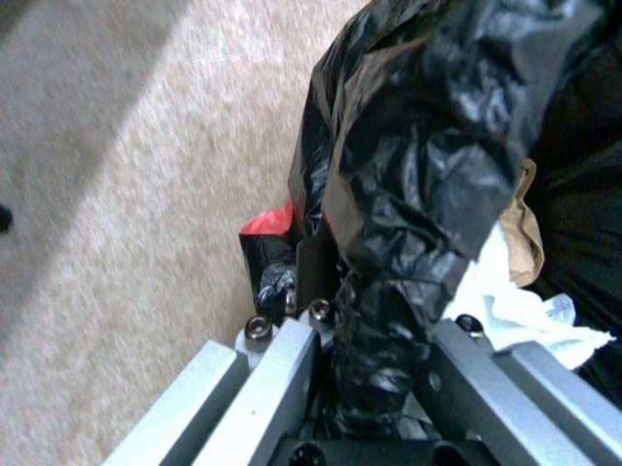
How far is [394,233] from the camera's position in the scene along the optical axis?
0.209 ft

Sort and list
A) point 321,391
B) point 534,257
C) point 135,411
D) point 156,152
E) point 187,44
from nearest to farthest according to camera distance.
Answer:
point 321,391, point 534,257, point 135,411, point 156,152, point 187,44

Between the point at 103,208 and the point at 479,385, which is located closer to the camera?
the point at 479,385

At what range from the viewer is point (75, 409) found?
27.0 centimetres

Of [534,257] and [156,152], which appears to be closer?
[534,257]

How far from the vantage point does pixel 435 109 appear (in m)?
0.060

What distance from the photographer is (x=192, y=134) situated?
38.8 centimetres

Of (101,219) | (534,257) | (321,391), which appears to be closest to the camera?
(321,391)

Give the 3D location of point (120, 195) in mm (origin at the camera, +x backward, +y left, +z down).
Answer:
(-343, 207, -30)

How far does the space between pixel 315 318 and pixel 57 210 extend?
1.141 feet

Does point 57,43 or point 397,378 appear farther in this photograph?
point 57,43

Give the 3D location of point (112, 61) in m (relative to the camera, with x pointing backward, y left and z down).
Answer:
(-0.399, 0.252, -0.164)

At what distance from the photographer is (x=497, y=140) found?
5.7 cm

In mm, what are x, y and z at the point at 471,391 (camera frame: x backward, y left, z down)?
(-70, -36, 27)

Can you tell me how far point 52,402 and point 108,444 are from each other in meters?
0.055

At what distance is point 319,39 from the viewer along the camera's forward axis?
494mm

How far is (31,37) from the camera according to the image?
1.263ft

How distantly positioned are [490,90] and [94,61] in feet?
1.558

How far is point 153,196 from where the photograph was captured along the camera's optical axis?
0.351 metres

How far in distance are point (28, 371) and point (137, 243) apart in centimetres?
11.9

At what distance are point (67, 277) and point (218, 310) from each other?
0.475 ft

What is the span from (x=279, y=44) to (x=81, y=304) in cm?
35.6

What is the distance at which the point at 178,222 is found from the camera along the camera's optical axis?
13.67 inches
